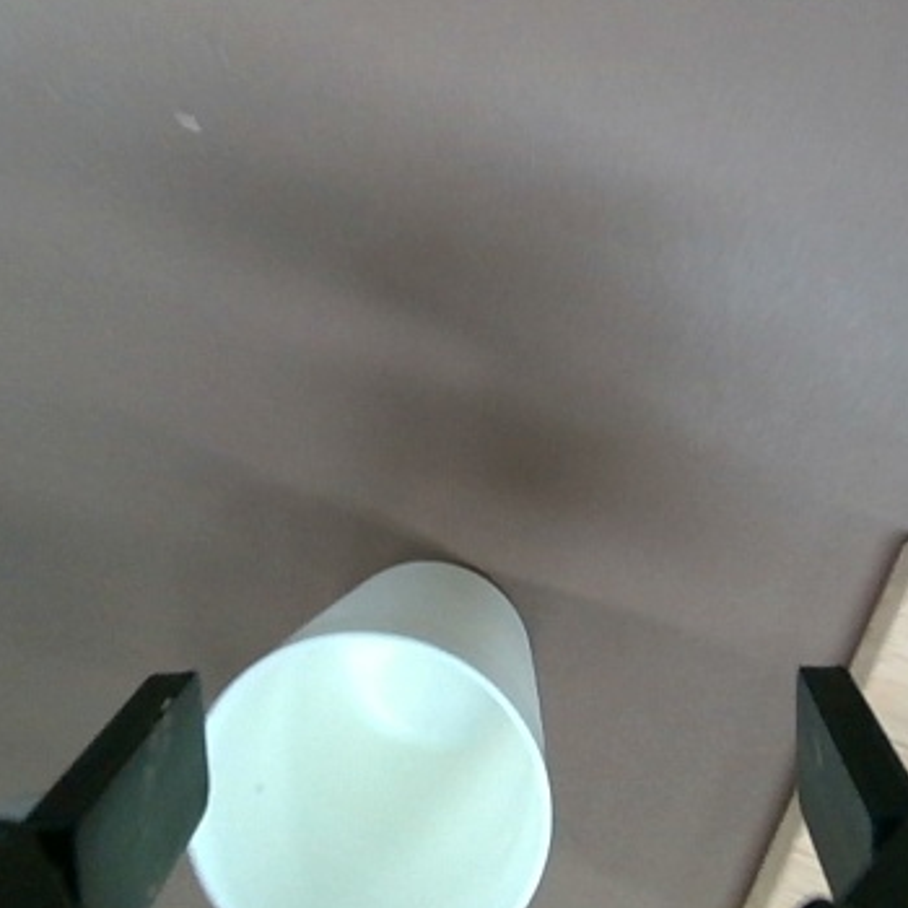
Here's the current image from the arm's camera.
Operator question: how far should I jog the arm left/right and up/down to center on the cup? left: 2.2 cm, down: 7.3 cm
